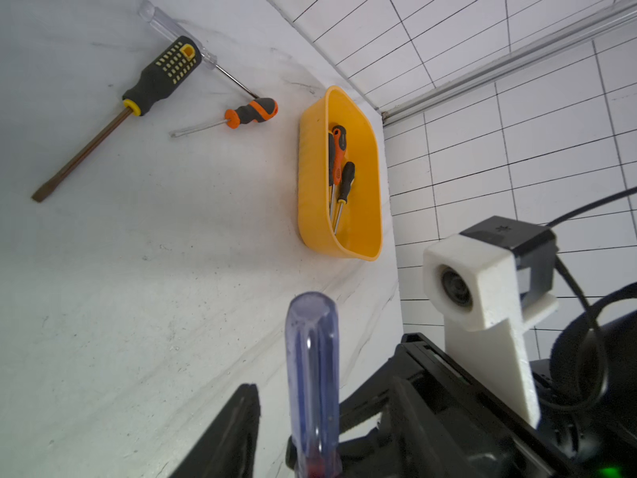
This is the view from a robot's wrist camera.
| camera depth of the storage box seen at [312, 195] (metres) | 0.362 |
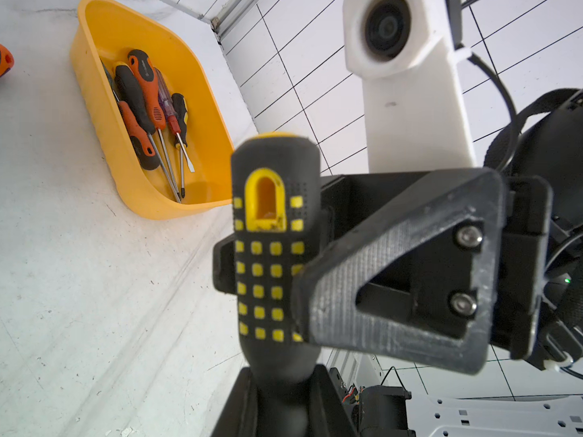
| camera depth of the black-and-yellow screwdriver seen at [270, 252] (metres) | 0.065 |
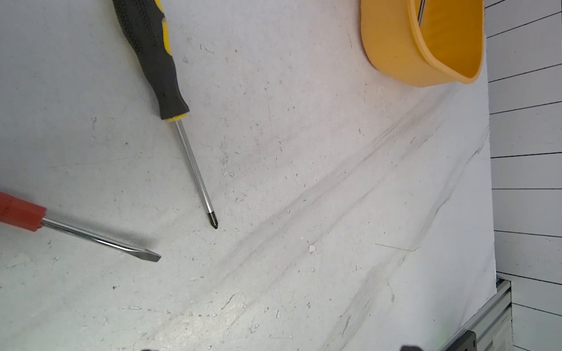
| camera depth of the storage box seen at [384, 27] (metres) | 0.295 |
